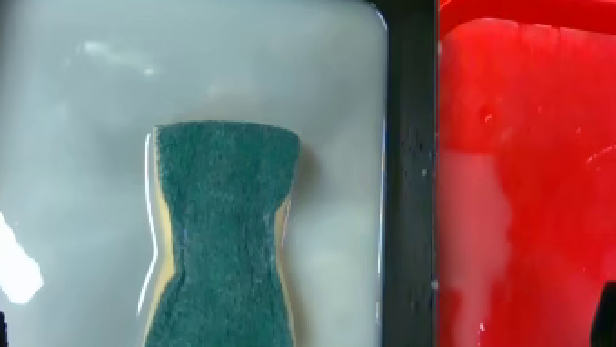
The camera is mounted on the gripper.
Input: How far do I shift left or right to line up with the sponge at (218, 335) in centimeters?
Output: Left: 2.6 centimetres.
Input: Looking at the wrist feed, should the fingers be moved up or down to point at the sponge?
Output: Down.
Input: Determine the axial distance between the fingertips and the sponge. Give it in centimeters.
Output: 7.2 centimetres.
